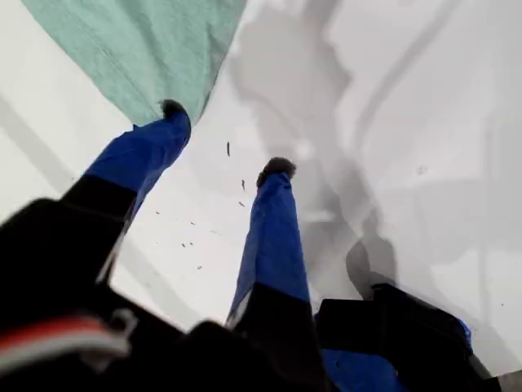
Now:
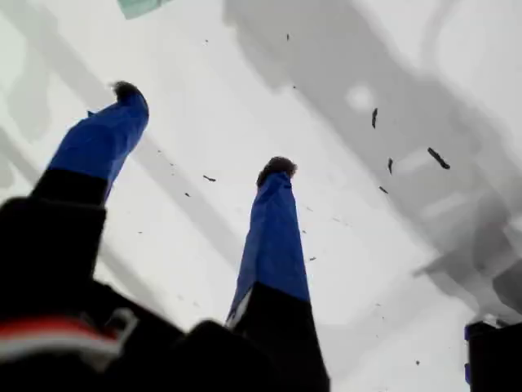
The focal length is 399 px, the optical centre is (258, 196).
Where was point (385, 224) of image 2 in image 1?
[244, 230]
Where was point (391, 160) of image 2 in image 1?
[241, 179]
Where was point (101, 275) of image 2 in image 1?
hidden
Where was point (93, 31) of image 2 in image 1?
[14, 80]
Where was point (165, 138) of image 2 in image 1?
[73, 166]
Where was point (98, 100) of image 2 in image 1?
[16, 135]
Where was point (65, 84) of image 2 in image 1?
out of view
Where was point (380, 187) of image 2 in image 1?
[239, 202]
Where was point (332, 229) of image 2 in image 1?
[208, 238]
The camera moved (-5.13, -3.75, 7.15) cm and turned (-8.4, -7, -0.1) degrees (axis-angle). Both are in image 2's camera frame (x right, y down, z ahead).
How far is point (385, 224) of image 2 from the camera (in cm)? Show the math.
In image 1: (244, 230)
Lens distortion: small
Corrected for the turn = (244, 230) rotated by (8.4, 7, 0.1) degrees = (293, 171)
Disparity in x = 293 − 385 = -92 px
Pixels from centre = 293 − 258 = 35 px
Depth = (focal length × move right − pixels from centre × move ahead) / disparity = (399 × (-5.13) − 35 × 7.15) / (-92) = (-2046.87 − 250.25) / (-92) = -2297.12 / (-92) = 25.0 cm
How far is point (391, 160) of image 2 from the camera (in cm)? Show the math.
In image 1: (241, 179)
Lens distortion: small
Corrected for the turn = (241, 179) rotated by (8.4, 7, 0.1) degrees = (290, 119)
Disparity in x = 290 − 391 = -101 px
Pixels from centre = 290 − 258 = 32 px
Depth = (focal length × move right − pixels from centre × move ahead) / disparity = (399 × (-5.13) − 32 × 7.15) / (-101) = (-2046.87 − 228.8) / (-101) = -2275.67 / (-101) = 22.5 cm
